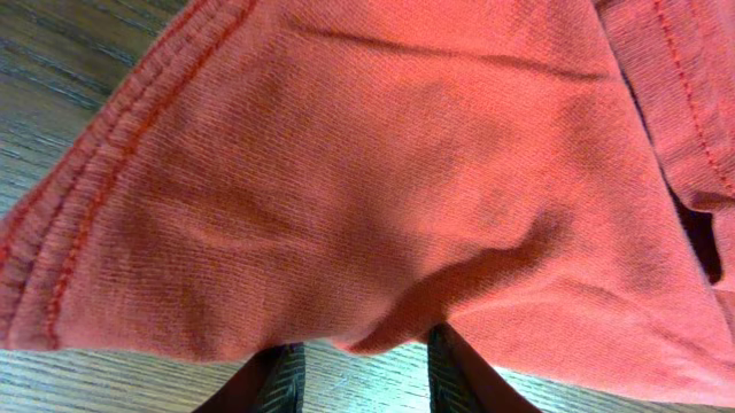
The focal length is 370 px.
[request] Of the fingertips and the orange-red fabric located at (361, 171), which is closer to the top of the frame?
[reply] the orange-red fabric located at (361, 171)
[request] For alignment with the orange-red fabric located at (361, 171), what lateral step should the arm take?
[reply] left 0.1 cm
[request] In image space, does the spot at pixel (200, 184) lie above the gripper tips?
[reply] yes
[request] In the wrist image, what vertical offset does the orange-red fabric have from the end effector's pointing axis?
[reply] up 4.1 cm
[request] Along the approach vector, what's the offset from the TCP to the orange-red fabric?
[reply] approximately 1.3 cm
